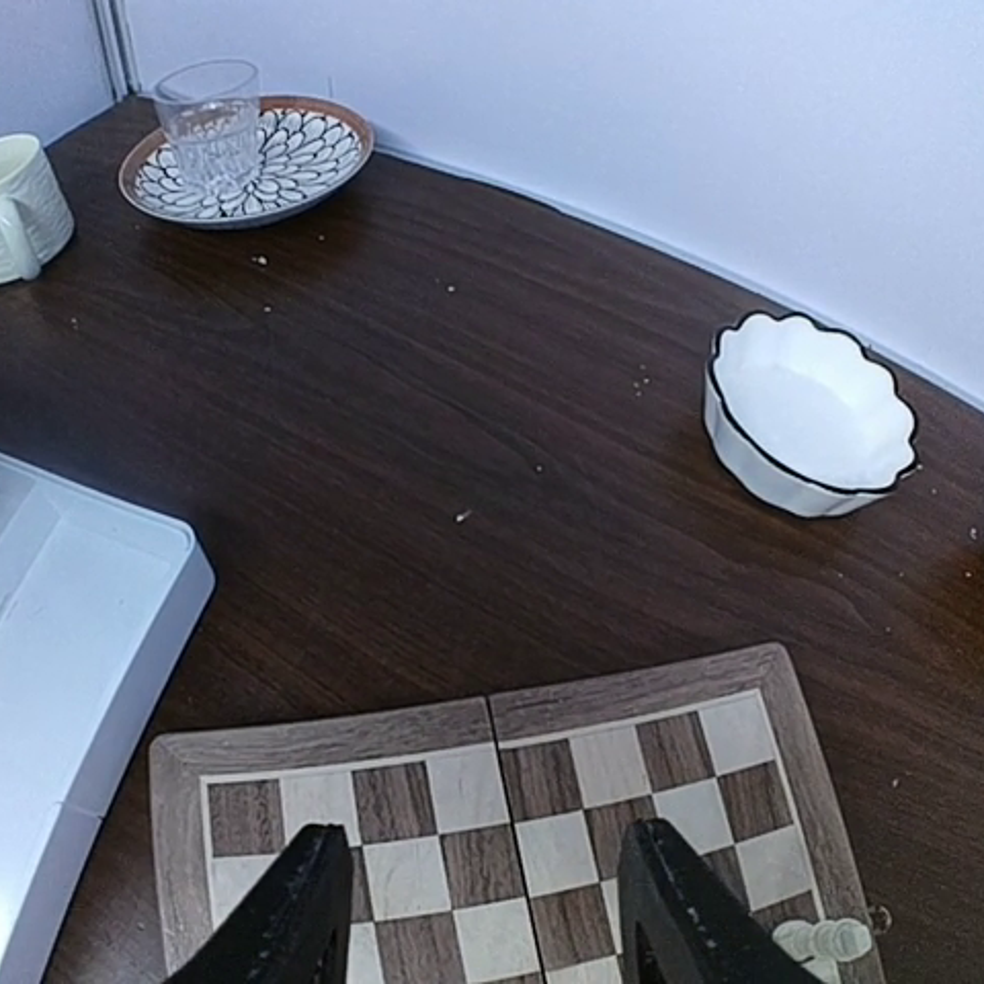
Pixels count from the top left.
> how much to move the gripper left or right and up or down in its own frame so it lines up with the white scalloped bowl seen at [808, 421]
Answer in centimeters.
Go 20.8cm to the right and 3.7cm down.
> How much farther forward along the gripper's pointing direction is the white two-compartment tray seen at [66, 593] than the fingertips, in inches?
About 7.7in along the axis.
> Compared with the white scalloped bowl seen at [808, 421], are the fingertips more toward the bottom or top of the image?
The fingertips are nearer the bottom of the image than the white scalloped bowl seen at [808, 421].
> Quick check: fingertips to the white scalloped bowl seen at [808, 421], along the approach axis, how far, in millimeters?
326mm from the fingertips.
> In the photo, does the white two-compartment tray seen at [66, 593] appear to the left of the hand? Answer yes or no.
Yes.
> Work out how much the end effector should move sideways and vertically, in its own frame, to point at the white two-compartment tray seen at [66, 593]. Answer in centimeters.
It's 20.9cm to the left and 8.6cm down.
